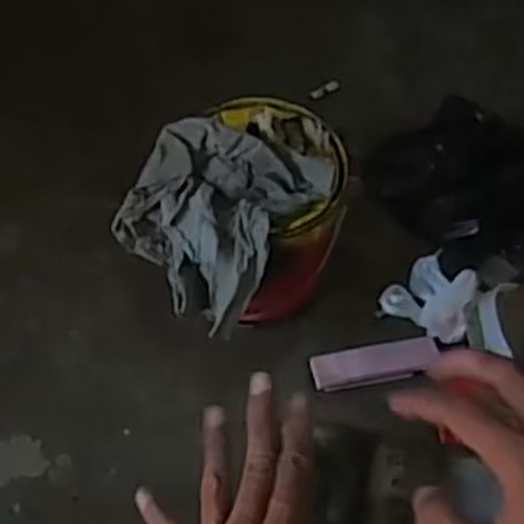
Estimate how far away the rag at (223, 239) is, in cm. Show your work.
Endpoints: (295, 152), (175, 314)
Physical size ≈ 17.1 cm
Size in pixels = √((295 - 175)² + (314 - 152)²) = 202 px
Focal length ≈ 860 px
Distance = focal length × physical size / size in pixels = 860 × 17.1 / 202 = 72.8 cm
